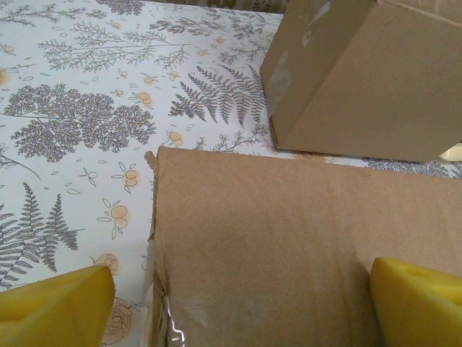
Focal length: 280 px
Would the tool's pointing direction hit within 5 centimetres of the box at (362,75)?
No.
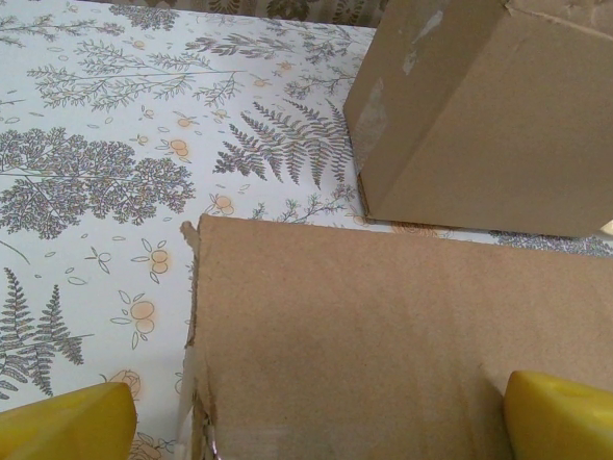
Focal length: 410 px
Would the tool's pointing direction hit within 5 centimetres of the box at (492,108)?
No.
